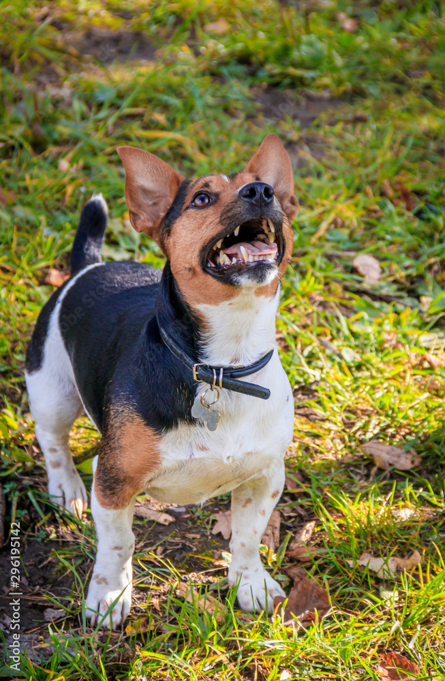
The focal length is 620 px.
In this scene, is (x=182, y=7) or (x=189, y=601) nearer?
(x=189, y=601)

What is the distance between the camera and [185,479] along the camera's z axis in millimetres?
2711

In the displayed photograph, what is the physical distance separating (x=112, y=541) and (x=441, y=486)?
6.50 feet

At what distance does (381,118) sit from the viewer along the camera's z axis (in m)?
6.41

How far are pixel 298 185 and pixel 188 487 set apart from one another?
142 inches

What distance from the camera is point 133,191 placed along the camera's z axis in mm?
2814

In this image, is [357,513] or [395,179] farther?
[395,179]

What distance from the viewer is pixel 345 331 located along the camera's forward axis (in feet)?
14.9

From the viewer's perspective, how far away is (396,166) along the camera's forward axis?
5738mm

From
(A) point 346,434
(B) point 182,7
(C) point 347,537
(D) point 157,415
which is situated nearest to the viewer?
(D) point 157,415

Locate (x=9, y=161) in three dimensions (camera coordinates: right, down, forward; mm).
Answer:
(-1888, -1584, 5504)

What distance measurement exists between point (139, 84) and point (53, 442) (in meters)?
4.13

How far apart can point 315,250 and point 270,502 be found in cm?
263

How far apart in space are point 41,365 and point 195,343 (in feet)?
4.09

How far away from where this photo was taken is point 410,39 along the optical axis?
7348 millimetres

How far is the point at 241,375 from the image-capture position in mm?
2613

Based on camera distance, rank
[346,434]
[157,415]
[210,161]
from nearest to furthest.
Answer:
[157,415]
[346,434]
[210,161]

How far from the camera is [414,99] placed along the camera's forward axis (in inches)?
262

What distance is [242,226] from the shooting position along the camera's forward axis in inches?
107

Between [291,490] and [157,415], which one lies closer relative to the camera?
[157,415]

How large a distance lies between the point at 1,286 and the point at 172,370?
8.35ft

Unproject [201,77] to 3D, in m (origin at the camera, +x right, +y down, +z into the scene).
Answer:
(-0.22, -2.75, 6.51)

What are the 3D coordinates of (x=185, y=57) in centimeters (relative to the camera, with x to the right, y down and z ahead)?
(-40, -305, 670)
